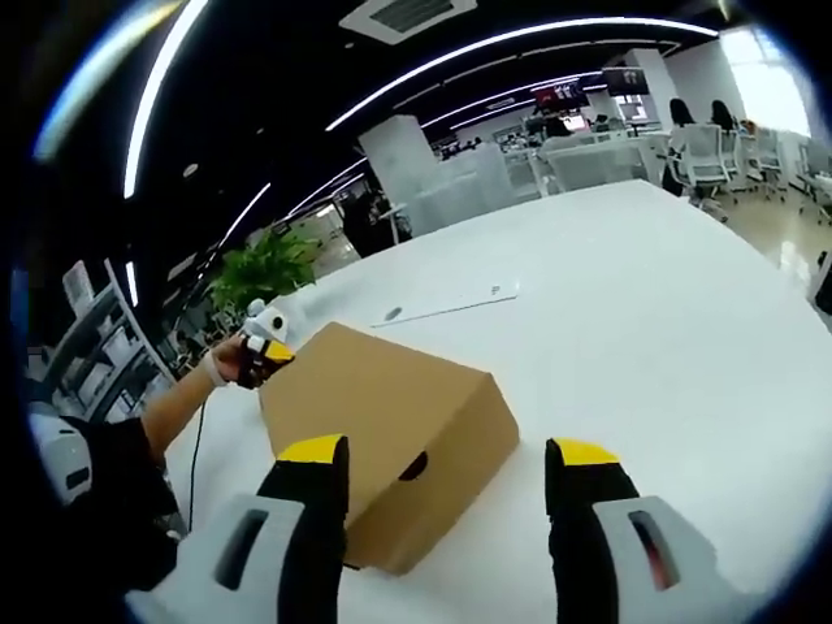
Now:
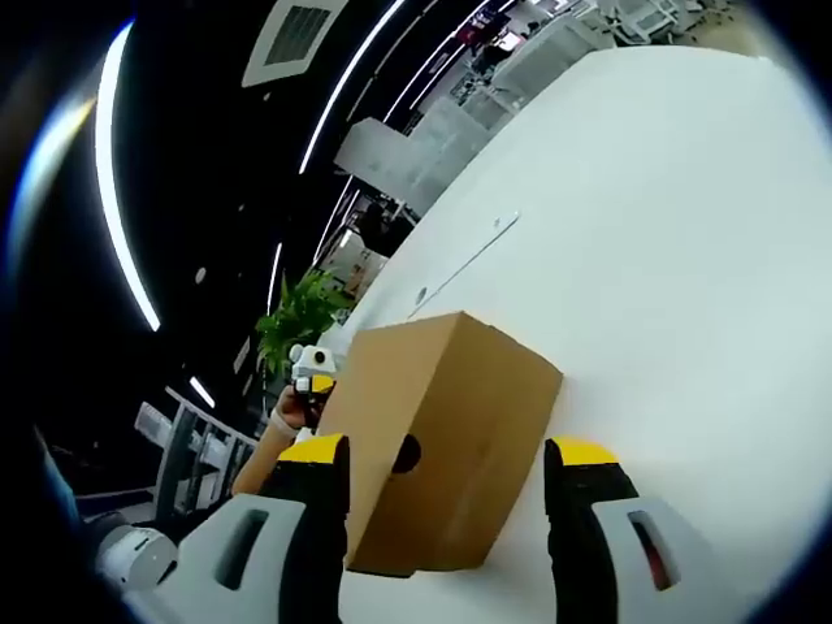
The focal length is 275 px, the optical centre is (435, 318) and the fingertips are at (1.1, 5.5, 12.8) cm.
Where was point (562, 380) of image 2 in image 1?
[519, 440]
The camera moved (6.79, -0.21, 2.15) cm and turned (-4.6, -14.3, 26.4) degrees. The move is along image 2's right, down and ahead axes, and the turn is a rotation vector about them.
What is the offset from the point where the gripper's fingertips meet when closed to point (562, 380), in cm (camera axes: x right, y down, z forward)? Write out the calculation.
Same point in image 1: (519, 440)
Lens distortion: too large to triangulate
Estimated depth ~ 15.2 cm
Right of the camera ~ 7.7 cm
Down from the camera ~ 3.7 cm
From the fingertips = (right, down, depth) - fingertips = (7.7, 3.7, 15.2) - (1.1, 5.5, 12.8) = (6.6, -1.8, 2.4) cm
Would closing now pinch that exact spot? no
